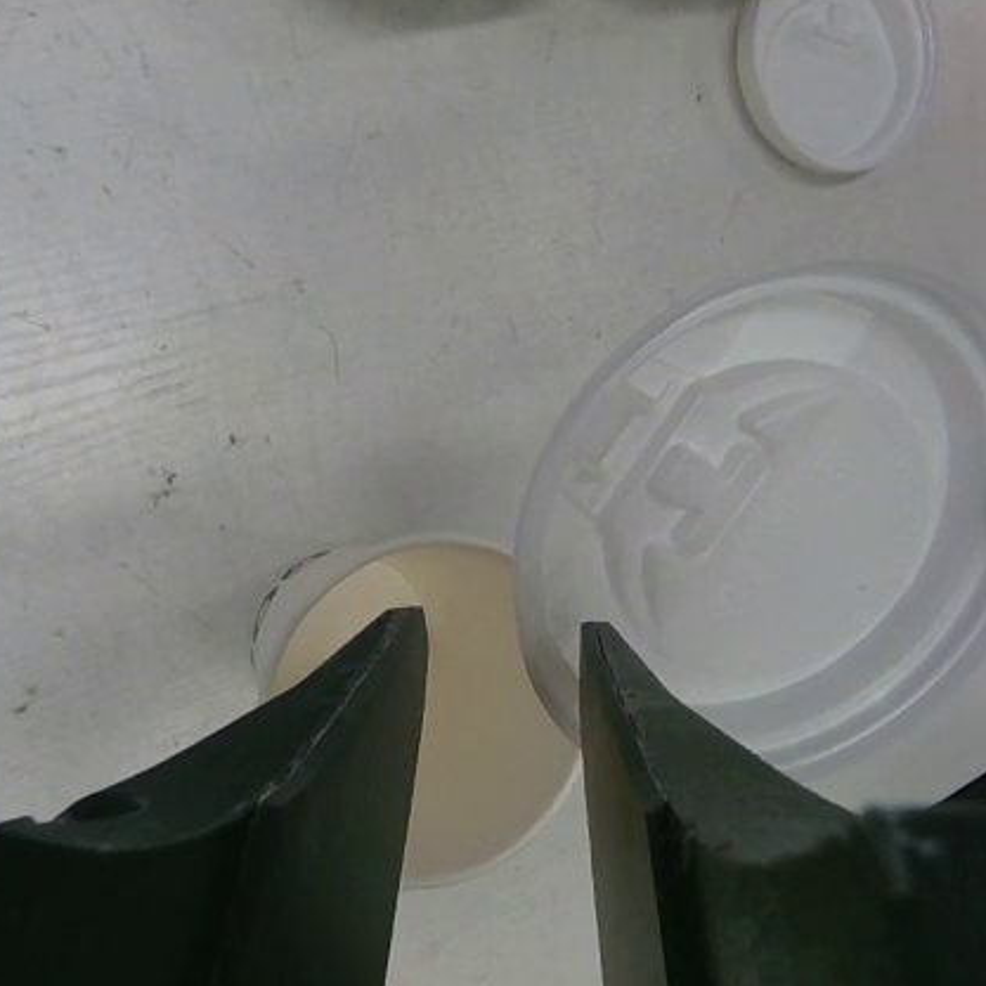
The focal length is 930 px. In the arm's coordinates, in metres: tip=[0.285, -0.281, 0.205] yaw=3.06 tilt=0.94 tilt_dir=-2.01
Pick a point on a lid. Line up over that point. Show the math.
Lid: pixel (774, 493)
Spot straight below the gripper: (287, 564)
Offset right in the picture ≈ 0.045 m
Offset up in the picture ≈ 0.024 m
Picture right, in the arm's axes = (cos(yaw), sin(yaw)) = (cos(3.06), sin(3.06)) = (-0.997, 0.082)
Picture up, in the arm's axes = (-sin(yaw), cos(yaw)) = (-0.082, -0.997)
Move = offset right × picture right + offset up × picture up = 0.045 × (-0.997, 0.082) + 0.024 × (-0.082, -0.997) = (-0.047, -0.020) m
Goal = tip + move = (0.285, -0.281) + (-0.047, -0.020) = (0.238, -0.301) m
Length of the move = √((-0.047)² + (-0.020)²) = 0.051 m
Lined up before moving (within 0.02 m)? 0.051 ≥ 0.02, so no
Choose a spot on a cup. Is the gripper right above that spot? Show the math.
Cup: pixel (495, 760)
Spot straight below the gripper: (287, 564)
Offset right in the picture ≈ 0.042 m
Offset up in the picture ≈ -0.050 m
Picture right, in the arm's axes = (cos(yaw), sin(yaw)) = (cos(3.06), sin(3.06)) = (-0.997, 0.082)
Picture up, in the arm's axes = (-sin(yaw), cos(yaw)) = (-0.082, -0.997)
Move = offset right × picture right + offset up × picture up = 0.042 × (-0.997, 0.082) + (-0.050) × (-0.082, -0.997) = (-0.038, 0.053) m
Goal = tip + move = (0.285, -0.281) + (-0.038, 0.053) = (0.247, -0.228) m
Length of the move = √((-0.038)² + 0.053²) = 0.065 m
Lined up (within 0.02 m)? 0.065 ≥ 0.02, so no
